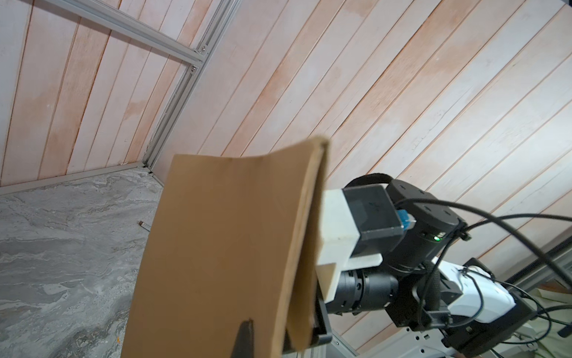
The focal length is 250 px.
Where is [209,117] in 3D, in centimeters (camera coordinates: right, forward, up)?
(-24.9, 77.7, 18.4)

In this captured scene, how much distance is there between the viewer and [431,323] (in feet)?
0.869

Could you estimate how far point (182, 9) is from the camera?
59.3 cm

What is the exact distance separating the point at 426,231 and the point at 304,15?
2.146 ft

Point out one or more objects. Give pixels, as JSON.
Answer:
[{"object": "bag", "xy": [213, 249]}]

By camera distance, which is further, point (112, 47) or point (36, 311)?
point (112, 47)

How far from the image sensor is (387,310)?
0.267 metres

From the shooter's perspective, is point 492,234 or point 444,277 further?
point 492,234

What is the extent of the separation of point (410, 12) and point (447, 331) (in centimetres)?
65.2

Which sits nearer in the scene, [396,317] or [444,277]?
[396,317]

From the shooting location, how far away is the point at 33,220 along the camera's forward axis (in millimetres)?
418

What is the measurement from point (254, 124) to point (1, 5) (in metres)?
0.551

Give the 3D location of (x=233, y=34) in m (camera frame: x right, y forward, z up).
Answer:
(-0.158, 0.724, 0.393)

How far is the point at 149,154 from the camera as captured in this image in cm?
81.1

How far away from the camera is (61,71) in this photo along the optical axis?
17.00 inches

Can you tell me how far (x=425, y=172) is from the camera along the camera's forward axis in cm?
71.6

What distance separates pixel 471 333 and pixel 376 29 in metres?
0.638

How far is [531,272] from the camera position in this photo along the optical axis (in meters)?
0.674
